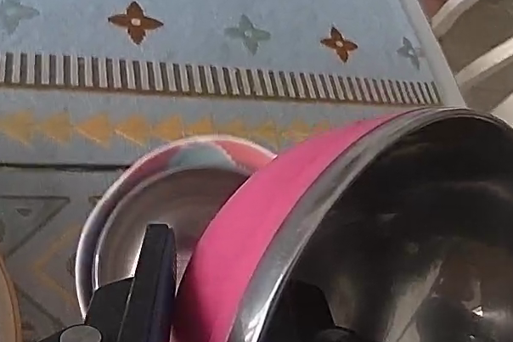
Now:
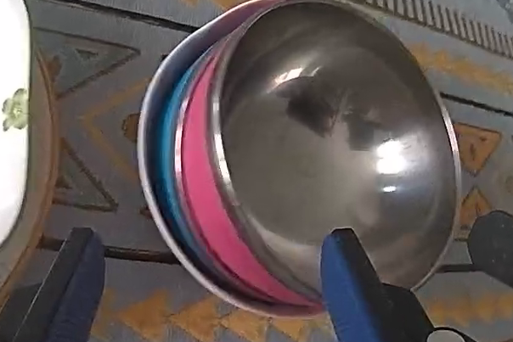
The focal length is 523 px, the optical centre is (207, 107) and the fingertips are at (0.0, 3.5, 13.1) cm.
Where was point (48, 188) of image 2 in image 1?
[16, 332]
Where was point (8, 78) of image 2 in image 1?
out of view
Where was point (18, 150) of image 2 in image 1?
out of view
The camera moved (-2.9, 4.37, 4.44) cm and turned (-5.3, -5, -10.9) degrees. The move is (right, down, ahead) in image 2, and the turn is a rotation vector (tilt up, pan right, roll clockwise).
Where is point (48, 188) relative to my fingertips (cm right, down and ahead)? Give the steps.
Same point in image 1: (16, 332)
Lens distortion: too large to triangulate
Depth ≈ 20.6 cm
Right of the camera ≈ -6.5 cm
Down from the camera ≈ 3.4 cm
Offset = (right, down, depth) − fingertips = (-6.5, 3.4, 20.6) − (0.0, 3.5, 13.1) = (-6.5, -0.1, 7.5) cm
If I closed now, would that point be between the fingertips? no
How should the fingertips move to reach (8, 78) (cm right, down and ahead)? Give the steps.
Same point in image 1: out of view, so can't triangulate
Depth ≈ 20.0 cm
Right of the camera ≈ -8.0 cm
Down from the camera ≈ -1.2 cm
Offset = (right, down, depth) − fingertips = (-8.0, -1.2, 20.0) − (0.0, 3.5, 13.1) = (-8.0, -4.7, 6.9) cm
If I closed now, would that point be between the fingertips? no
